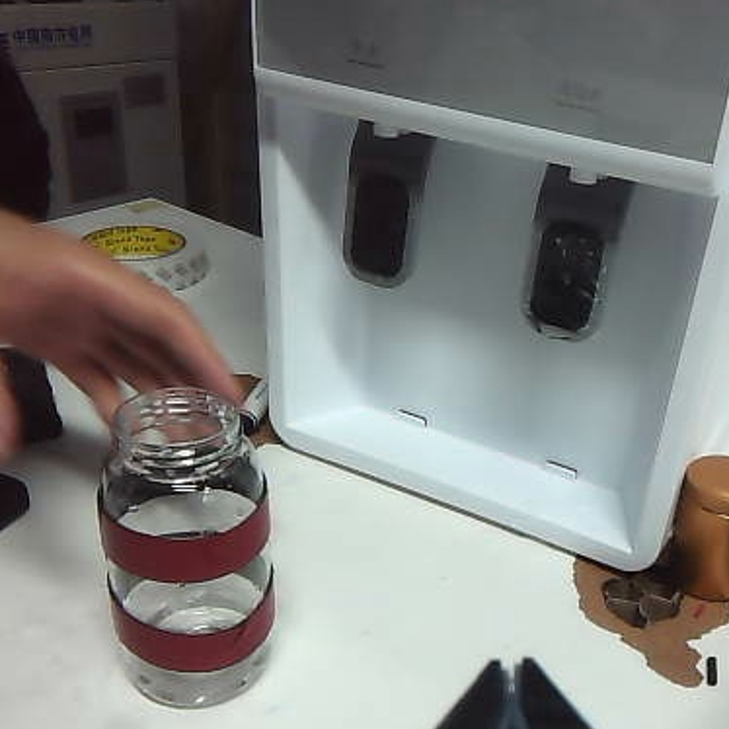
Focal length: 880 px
i need the depth for the bottle at x=182, y=496
[centimetres] Write numbers in words. -> Thirty-three centimetres.
The length of the bottle at x=182, y=496 is what? [centimetres] Write numbers in words. -> Thirteen centimetres.
